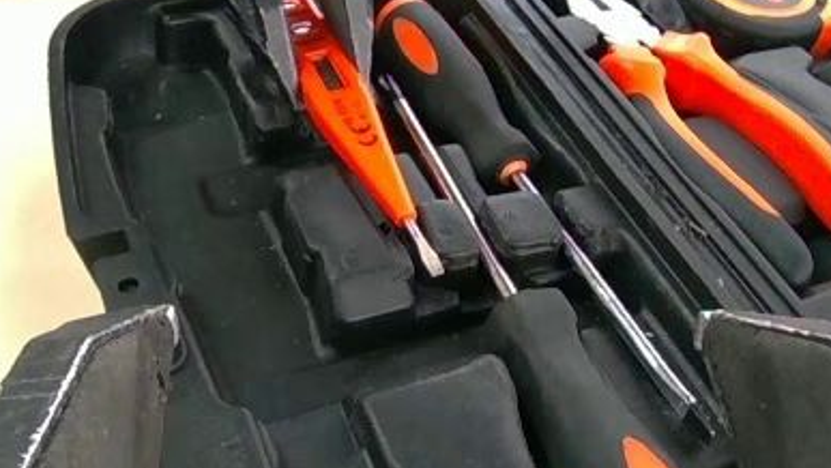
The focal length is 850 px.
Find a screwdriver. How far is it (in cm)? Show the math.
Pixel: (338, 97)
Endpoints: (336, 148), (382, 125)
Size in pixels = sqrt((382 - 336)^2 + (148 - 125)^2) = 51 px
Physical size: about 1.5 cm
Distance = focal length * physical size / size in pixels = 850 * 1.5 / 51 = 25.0 cm
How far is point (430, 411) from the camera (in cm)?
18.7
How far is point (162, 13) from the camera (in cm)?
26.8
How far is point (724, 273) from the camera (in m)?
0.217
